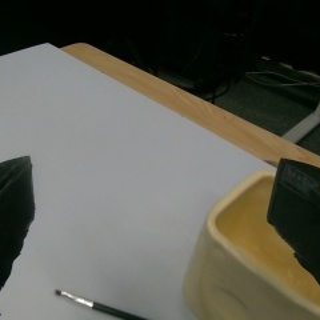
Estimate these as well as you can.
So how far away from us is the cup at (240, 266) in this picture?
Estimated at 17.0 centimetres.
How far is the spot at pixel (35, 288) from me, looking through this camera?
It's 24.5 centimetres away.
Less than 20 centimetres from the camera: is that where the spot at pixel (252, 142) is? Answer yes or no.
no
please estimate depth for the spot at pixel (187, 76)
Somewhere near 180.0 centimetres.
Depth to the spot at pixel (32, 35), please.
100.8 centimetres.
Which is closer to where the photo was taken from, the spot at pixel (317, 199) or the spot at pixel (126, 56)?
The spot at pixel (317, 199) is the nearer one.
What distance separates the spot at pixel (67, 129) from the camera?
The depth is 41.4 centimetres.
